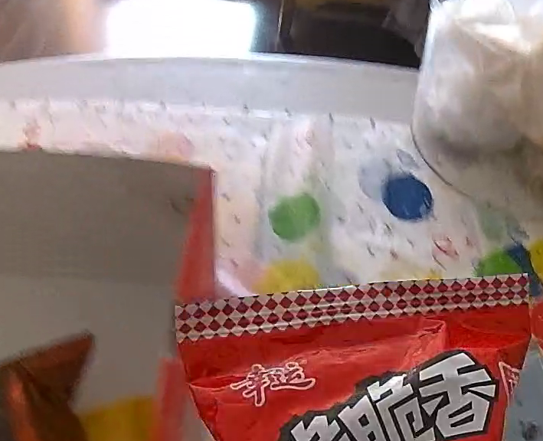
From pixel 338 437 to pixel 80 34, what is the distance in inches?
90.47

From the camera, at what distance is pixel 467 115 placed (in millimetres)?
450

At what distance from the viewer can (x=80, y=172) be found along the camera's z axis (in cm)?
31.3

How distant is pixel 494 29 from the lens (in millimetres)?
372

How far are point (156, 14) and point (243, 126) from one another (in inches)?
77.59

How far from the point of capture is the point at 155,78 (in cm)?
54.8

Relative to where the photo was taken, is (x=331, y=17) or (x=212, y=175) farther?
(x=331, y=17)

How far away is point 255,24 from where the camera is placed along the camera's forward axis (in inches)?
87.25

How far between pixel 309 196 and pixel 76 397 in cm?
22.8

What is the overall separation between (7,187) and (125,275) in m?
0.098

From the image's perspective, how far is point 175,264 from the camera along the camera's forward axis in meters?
0.357

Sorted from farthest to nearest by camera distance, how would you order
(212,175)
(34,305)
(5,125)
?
(5,125), (34,305), (212,175)

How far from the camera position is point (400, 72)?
0.590 m

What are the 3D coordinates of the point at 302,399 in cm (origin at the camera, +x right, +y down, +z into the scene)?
(0.7, 4.4, 13.6)

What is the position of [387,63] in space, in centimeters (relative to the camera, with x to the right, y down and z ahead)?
(38.8, -56.2, 194.6)

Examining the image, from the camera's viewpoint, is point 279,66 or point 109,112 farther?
point 279,66

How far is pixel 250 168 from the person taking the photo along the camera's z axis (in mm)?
463

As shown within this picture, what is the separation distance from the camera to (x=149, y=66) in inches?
22.19

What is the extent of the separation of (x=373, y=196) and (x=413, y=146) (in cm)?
8.1

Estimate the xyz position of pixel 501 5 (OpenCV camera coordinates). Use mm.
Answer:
(157, -162, 374)

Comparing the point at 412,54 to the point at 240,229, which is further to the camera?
the point at 412,54

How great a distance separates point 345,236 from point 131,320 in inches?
6.49

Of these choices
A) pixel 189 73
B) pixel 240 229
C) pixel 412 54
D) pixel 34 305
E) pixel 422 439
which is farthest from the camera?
pixel 412 54
